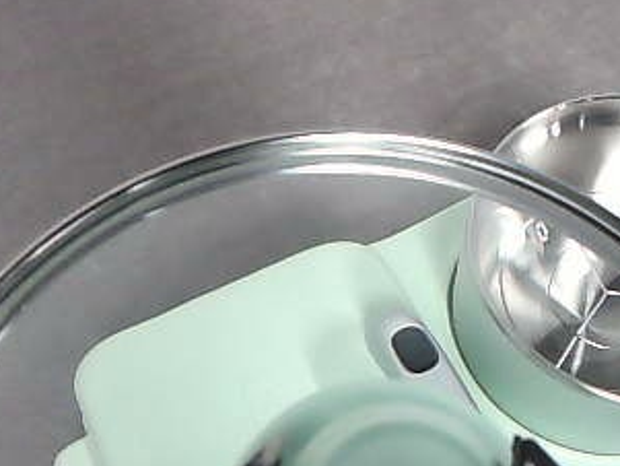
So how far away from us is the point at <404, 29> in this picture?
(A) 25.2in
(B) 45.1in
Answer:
(A)
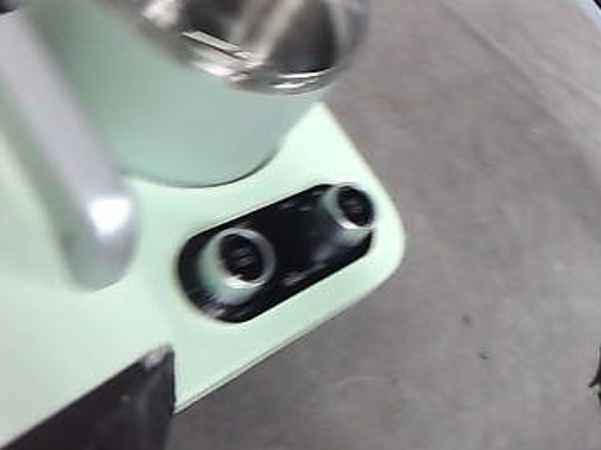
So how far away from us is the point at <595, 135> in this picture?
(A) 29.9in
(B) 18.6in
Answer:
(A)
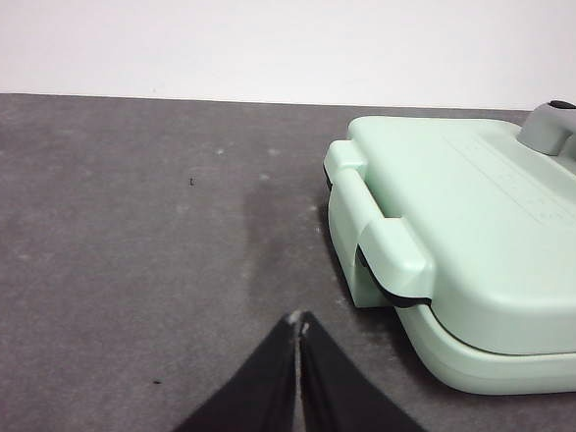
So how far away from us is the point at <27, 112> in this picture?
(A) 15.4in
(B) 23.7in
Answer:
(B)
